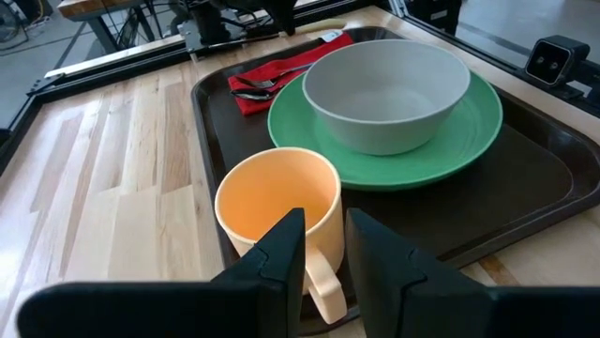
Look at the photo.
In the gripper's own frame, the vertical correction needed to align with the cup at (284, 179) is 3.6 centimeters down.
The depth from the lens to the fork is 49.1 centimeters.
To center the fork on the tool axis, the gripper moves 8.4 centimeters left and 2.1 centimeters up.
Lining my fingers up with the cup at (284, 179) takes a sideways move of 2.5 centimeters left.
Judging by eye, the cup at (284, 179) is 25.0 centimeters from the camera.
